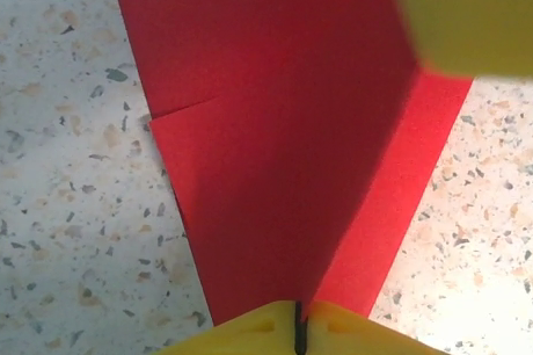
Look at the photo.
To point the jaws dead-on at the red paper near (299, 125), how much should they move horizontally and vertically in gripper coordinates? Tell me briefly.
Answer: The gripper should go 0.1 centimetres left and 2.9 centimetres up.
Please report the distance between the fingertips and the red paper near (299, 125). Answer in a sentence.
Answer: Measured from the fingertips, the red paper near (299, 125) is 4.8 centimetres away.
